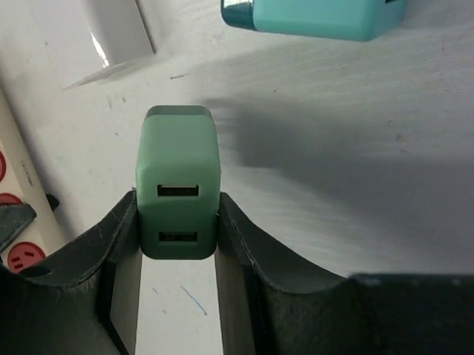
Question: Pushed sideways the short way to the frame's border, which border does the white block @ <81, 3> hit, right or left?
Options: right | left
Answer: left

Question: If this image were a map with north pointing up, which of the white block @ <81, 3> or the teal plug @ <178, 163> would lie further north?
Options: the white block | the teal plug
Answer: the white block

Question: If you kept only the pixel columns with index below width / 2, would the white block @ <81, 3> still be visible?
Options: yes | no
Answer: yes

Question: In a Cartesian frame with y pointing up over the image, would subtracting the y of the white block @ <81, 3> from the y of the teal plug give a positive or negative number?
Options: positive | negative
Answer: negative

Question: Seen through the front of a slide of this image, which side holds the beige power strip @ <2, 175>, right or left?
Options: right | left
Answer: left

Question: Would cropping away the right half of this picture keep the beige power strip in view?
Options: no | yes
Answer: yes

